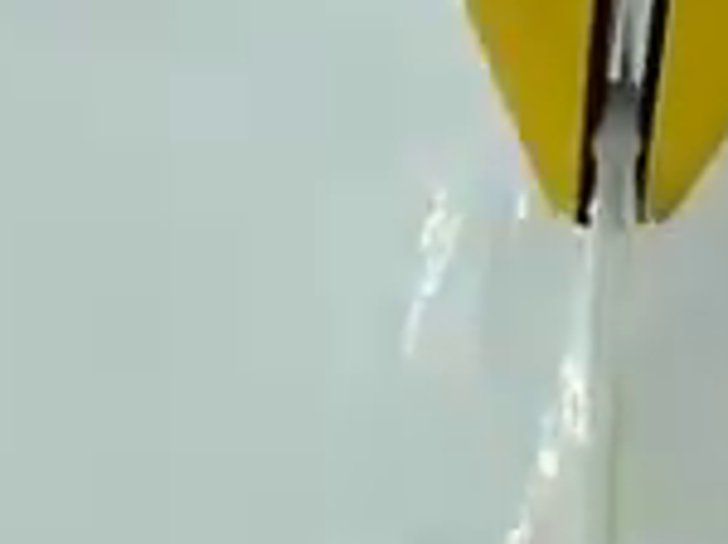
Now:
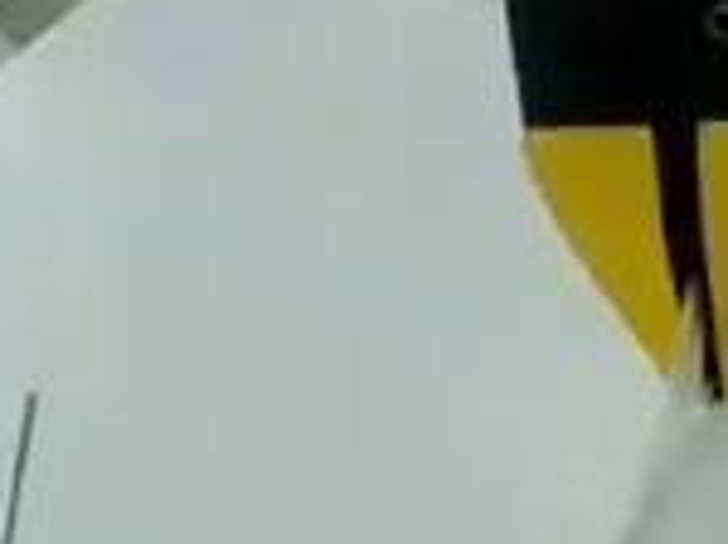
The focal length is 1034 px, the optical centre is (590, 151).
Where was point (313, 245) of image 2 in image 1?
[102, 58]
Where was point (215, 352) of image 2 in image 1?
out of view
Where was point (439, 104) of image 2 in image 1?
out of view
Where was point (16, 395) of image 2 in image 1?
out of view
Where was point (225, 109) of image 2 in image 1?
out of view
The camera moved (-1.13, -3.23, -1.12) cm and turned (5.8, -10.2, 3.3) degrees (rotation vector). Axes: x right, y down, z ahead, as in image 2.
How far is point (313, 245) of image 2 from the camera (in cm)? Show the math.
Match in image 1: (102, 58)
Lens distortion: too large to triangulate
Depth by eye ~ 50.5 cm
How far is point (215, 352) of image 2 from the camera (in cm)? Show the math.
Match in image 1: out of view, so can't triangulate
Depth by eye ~ 49.7 cm
